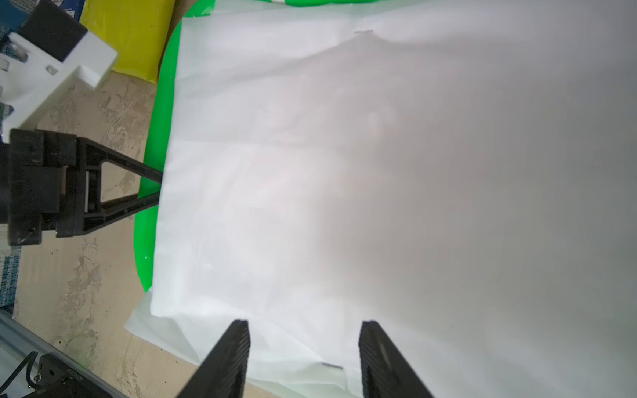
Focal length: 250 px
Input: In this image, is the spot at pixel (342,14) over 300 millimeters away from the camera? True or false?
Output: False
Input: Report the depth value at the spot at pixel (348,35). I need it in millimetres. Digits only.
Output: 149
Input: What distance is the spot at pixel (230,261) from the camera at? I need it in millimetres. Digits only.
Output: 163
